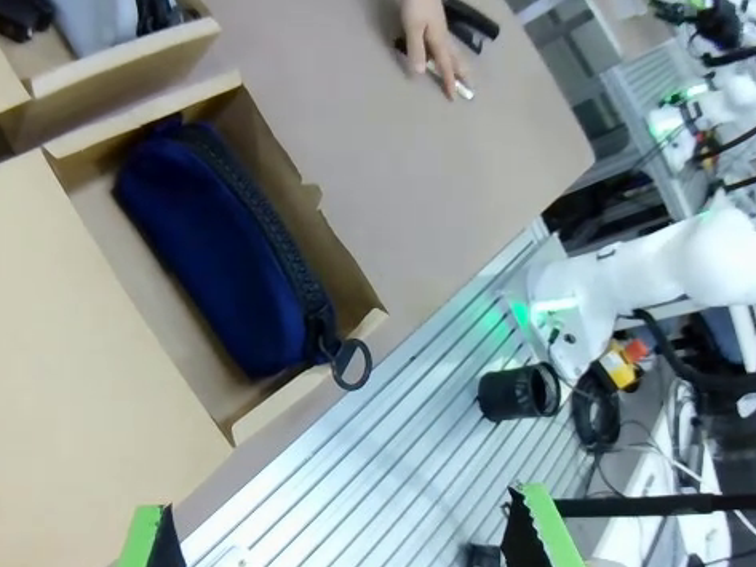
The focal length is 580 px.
After turning the image a quarter turn counterclockwise, would the navy pouch sit below or above the box lid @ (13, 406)?
[a] above
[b] below
a
With x increasing to the right across the image, is the x-coordinate of the box lid greater than that of the navy pouch?
[a] no
[b] yes
a
